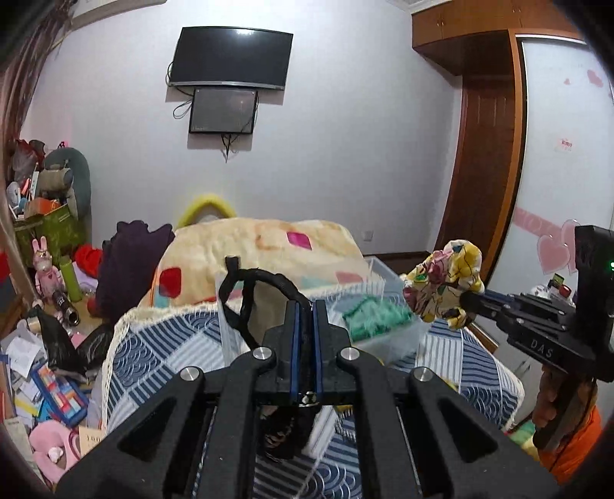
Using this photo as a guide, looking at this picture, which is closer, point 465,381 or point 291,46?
point 465,381

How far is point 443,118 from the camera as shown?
69.31 inches

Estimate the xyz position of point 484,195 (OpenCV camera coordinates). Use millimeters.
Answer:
(1559, -461, 1611)

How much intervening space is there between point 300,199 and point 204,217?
67.7 centimetres

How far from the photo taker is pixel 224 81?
1.08 metres

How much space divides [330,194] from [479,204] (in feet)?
4.50

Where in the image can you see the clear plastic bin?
[383, 306]

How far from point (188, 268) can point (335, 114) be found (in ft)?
4.66

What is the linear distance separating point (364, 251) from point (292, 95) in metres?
1.41

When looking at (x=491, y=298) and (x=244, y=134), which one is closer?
(x=491, y=298)

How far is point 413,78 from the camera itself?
59.17 inches

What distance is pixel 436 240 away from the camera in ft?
7.39

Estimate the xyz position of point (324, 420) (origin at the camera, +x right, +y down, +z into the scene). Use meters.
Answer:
(0.018, 0.183, 0.203)

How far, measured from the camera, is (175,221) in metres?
1.40

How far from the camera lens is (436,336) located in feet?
0.99

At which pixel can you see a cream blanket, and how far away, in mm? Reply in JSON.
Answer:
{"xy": [261, 246], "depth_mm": 743}

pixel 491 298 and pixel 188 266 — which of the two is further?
pixel 188 266

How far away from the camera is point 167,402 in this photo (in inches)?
2.03

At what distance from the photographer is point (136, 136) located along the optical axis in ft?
3.50
